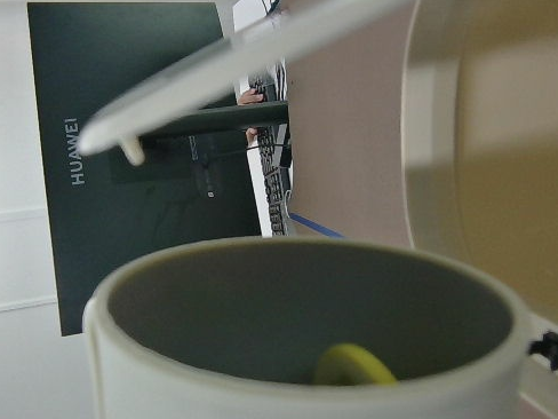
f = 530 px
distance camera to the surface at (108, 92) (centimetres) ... 81
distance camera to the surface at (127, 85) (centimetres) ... 83
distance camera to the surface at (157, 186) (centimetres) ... 80
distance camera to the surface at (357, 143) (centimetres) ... 54
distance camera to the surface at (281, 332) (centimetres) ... 14
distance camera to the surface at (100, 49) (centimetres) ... 83
